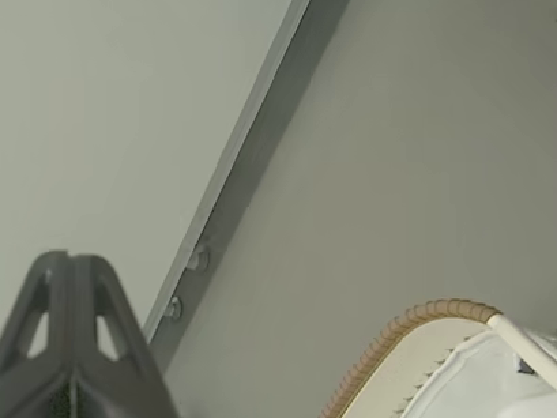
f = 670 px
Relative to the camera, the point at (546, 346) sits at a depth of 38.5 centimetres.
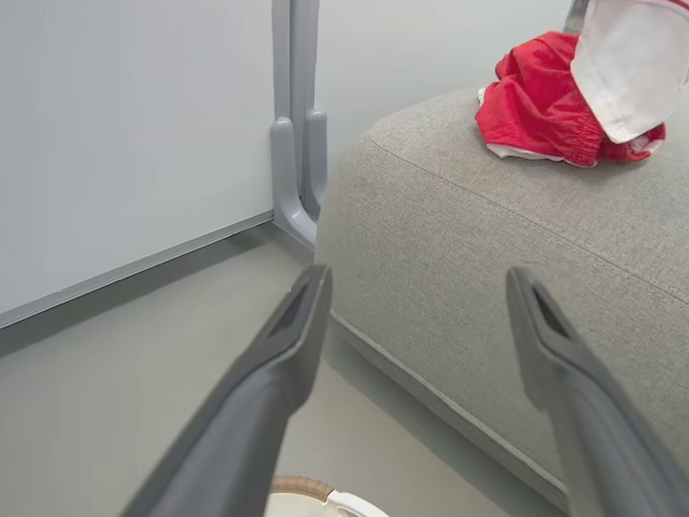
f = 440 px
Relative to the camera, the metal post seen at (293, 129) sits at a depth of 72.9 centimetres.
